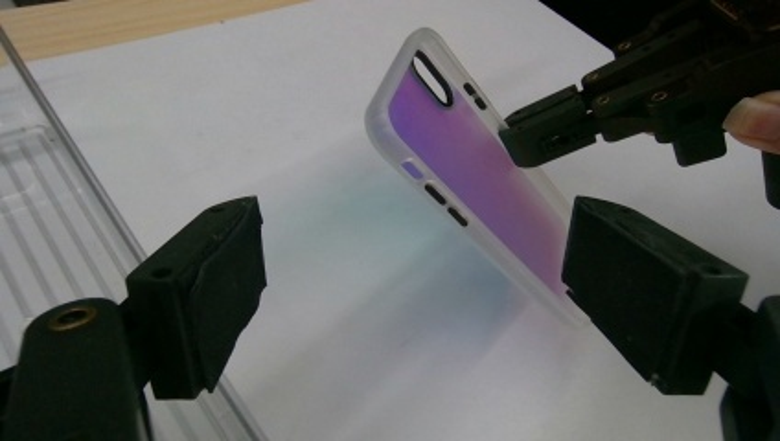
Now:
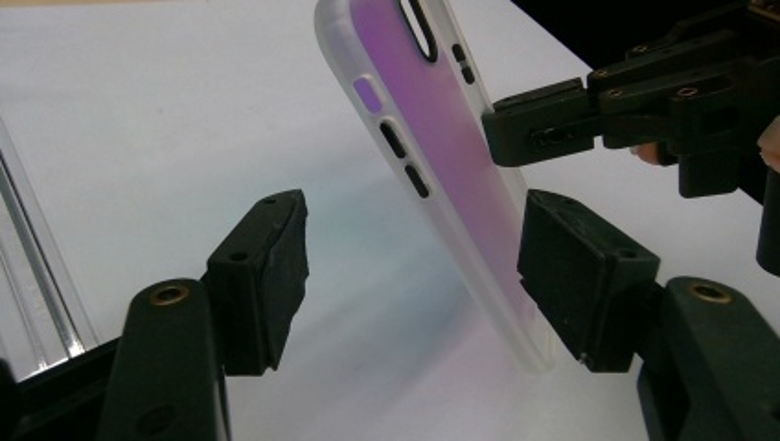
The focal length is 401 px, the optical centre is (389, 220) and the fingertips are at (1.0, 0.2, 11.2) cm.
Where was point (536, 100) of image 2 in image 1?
[540, 112]
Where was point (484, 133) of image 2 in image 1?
[503, 144]
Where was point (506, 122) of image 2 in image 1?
[519, 135]
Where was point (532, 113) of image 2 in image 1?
[539, 125]
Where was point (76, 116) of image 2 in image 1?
[130, 149]
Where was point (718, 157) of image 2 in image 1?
[699, 137]
